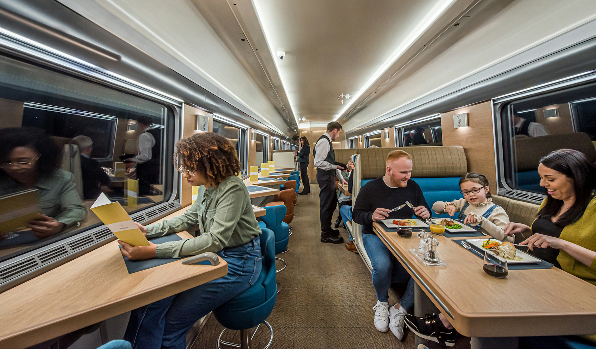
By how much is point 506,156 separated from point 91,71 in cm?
431

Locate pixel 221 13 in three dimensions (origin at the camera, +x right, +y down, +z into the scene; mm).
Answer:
(-920, -1952, 2615)

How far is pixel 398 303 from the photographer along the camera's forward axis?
190 centimetres

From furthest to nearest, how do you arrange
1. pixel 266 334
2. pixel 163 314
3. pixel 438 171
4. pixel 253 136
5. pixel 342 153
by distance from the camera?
pixel 253 136 > pixel 342 153 > pixel 438 171 > pixel 266 334 > pixel 163 314

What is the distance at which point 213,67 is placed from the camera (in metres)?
3.17

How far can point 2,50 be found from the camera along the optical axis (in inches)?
38.3

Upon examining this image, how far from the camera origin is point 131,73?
5.25ft

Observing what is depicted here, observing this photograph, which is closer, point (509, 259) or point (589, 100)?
point (509, 259)

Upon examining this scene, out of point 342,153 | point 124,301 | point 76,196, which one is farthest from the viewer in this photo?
point 342,153

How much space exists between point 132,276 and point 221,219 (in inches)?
18.8

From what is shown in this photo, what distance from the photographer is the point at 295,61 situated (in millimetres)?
4352

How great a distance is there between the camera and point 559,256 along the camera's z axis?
127cm

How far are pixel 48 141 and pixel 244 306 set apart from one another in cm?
153

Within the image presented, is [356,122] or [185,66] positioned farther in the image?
[356,122]

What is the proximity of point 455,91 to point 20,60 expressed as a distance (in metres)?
4.36

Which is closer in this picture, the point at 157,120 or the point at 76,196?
the point at 76,196

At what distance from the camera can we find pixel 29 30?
0.99 m

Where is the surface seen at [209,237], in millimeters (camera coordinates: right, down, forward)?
(-512, 362, 1249)

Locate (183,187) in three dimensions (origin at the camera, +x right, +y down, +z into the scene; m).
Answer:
(-1.41, 0.16, 2.66)

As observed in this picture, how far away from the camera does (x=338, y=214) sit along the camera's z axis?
5.21 meters

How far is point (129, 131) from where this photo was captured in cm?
201

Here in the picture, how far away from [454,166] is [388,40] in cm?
224

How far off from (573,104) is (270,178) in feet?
14.3
